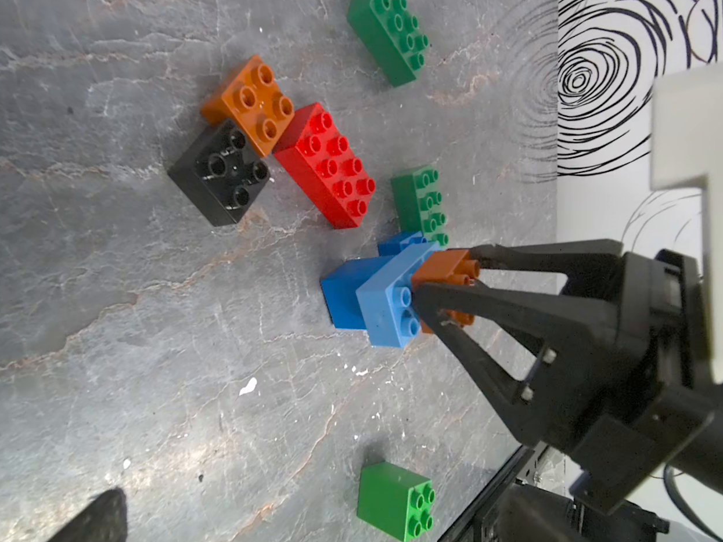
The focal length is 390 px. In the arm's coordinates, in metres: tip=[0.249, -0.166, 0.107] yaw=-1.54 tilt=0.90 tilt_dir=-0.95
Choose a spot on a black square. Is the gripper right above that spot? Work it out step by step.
Black square: pixel (219, 172)
Where the gripper would land: (138, 409)
Offset right in the picture ≈ 0.026 m
Offset up in the picture ≈ 0.094 m
Picture right, in the arm's axes = (cos(yaw), sin(yaw)) = (cos(-1.54), sin(-1.54)) = (0.031, -1.000)
Picture up, in the arm's axes = (-sin(yaw), cos(yaw)) = (1.000, 0.031)
Move = offset right × picture right + offset up × picture up = 0.026 × (0.031, -1.000) + 0.094 × (1.000, 0.031) = (0.095, -0.023) m
New position = tip + move = (0.249, -0.166) + (0.095, -0.023) = (0.344, -0.189) m
Distance to move = √(0.095² + (-0.023)²) = 0.098 m
Lined up (within 0.02 m)? 0.098 ≥ 0.02, so no
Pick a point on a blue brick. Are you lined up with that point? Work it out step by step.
Blue brick: pixel (393, 325)
Where the gripper would land: (138, 409)
Offset right in the picture ≈ 0.107 m
Offset up in the picture ≈ 0.029 m
Picture right, in the arm's axes = (cos(yaw), sin(yaw)) = (cos(-1.54), sin(-1.54)) = (0.031, -1.000)
Picture up, in the arm's axes = (-sin(yaw), cos(yaw)) = (1.000, 0.031)
Move = offset right × picture right + offset up × picture up = 0.107 × (0.031, -1.000) + 0.029 × (1.000, 0.031) = (0.032, -0.106) m
New position = tip + move = (0.249, -0.166) + (0.032, -0.106) = (0.281, -0.272) m
Distance to move = √(0.032² + (-0.106)²) = 0.111 m
Lined up (within 0.02 m)? 0.111 ≥ 0.02, so no
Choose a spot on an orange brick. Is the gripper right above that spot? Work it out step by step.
Orange brick: pixel (250, 100)
Where the gripper would land: (138, 409)
Offset right in the picture ≈ 0.042 m
Offset up in the picture ≈ 0.127 m
Picture right, in the arm's axes = (cos(yaw), sin(yaw)) = (cos(-1.54), sin(-1.54)) = (0.031, -1.000)
Picture up, in the arm's axes = (-sin(yaw), cos(yaw)) = (1.000, 0.031)
Move = offset right × picture right + offset up × picture up = 0.042 × (0.031, -1.000) + 0.127 × (1.000, 0.031) = (0.128, -0.038) m
New position = tip + move = (0.249, -0.166) + (0.128, -0.038) = (0.377, -0.204) m
Distance to move = √(0.128² + (-0.038)²) = 0.134 m
Lined up (within 0.02 m)? 0.134 ≥ 0.02, so no
